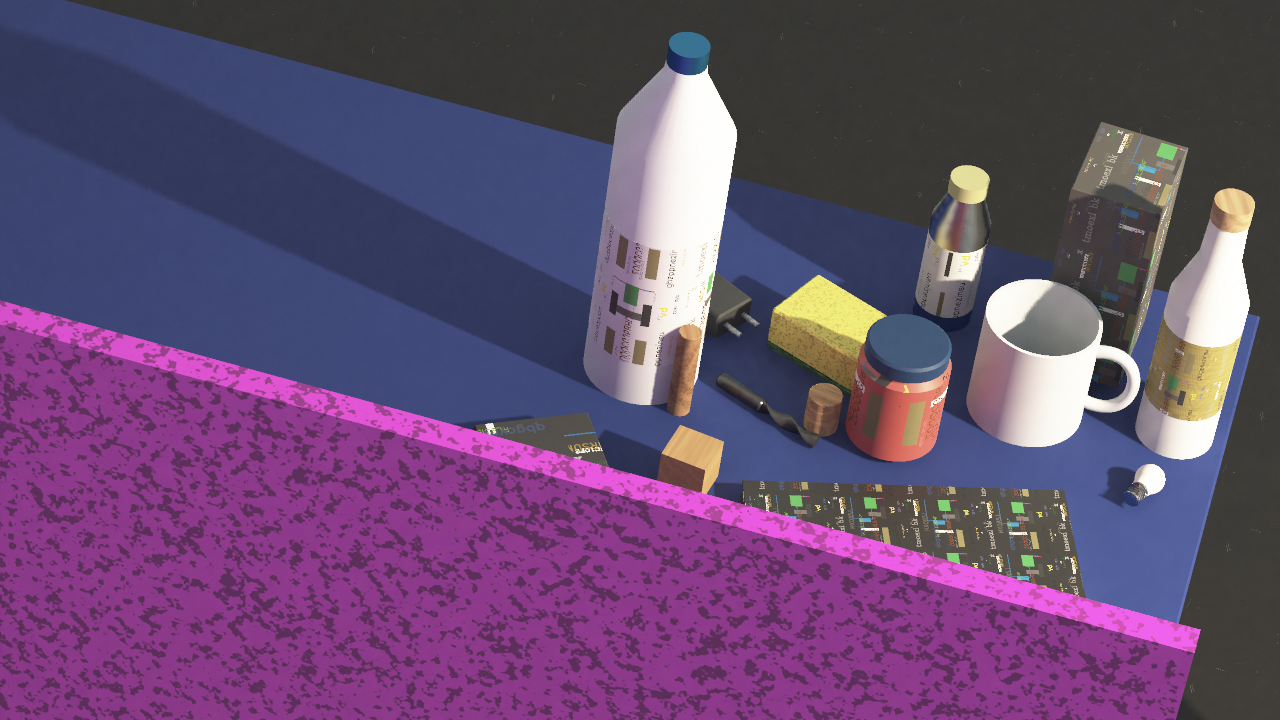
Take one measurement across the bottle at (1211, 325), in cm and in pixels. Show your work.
Physical size ≈ 6.0 cm
Opposite edges: (1163, 313), (1241, 333)
Size in pixels = √((1241 - 1163)² + (333 - 313)²) = 81 px
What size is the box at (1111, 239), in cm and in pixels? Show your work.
Physical size ≈ 13.4 cm
Opposite edges: (1095, 305), (1138, 133)
Size in pixels = √((1138 - 1095)² + (305 - 133)²) = 177 px
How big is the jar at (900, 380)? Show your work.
Physical size ≈ 11.1 cm
Opposite edges: (885, 460), (914, 315)
Size in pixels = √((914 - 885)² + (460 - 315)²) = 148 px
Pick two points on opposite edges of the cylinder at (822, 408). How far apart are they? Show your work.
Physical size ≈ 3.8 cm
Opposite edges: (818, 433), (828, 383)
Size in pixels = √((828 - 818)² + (433 - 383)²) = 51 px
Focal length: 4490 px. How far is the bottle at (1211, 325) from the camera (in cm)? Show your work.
Distance from the camera = focal length · physical size / size in pixels = 4490 · 6.0 / 81 = 332.6 cm
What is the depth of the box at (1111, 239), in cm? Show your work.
Distance from the camera = focal length · physical size / size in pixels = 4490 · 13.4 / 177 = 339.9 cm
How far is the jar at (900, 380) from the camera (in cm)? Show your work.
Distance from the camera = focal length · physical size / size in pixels = 4490 · 11.1 / 148 = 336.8 cm
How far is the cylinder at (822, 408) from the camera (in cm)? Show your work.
Distance from the camera = focal length · physical size / size in pixels = 4490 · 3.8 / 51 = 334.5 cm
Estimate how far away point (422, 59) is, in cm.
475.4
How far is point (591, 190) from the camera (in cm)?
355.7
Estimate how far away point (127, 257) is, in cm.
343.7
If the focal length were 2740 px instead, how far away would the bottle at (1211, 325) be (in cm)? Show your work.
Distance from the camera = focal length · physical size / size in pixels = 2740 · 6.0 / 81 = 203.0 cm
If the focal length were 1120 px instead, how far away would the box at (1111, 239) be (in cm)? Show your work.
Distance from the camera = focal length · physical size / size in pixels = 1120 · 13.4 / 177 = 84.8 cm
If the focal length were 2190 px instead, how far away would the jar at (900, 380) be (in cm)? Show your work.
Distance from the camera = focal length · physical size / size in pixels = 2190 · 11.1 / 148 = 164.2 cm
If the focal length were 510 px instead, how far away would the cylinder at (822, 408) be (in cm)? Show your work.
Distance from the camera = focal length · physical size / size in pixels = 510 · 3.8 / 51 = 38.0 cm
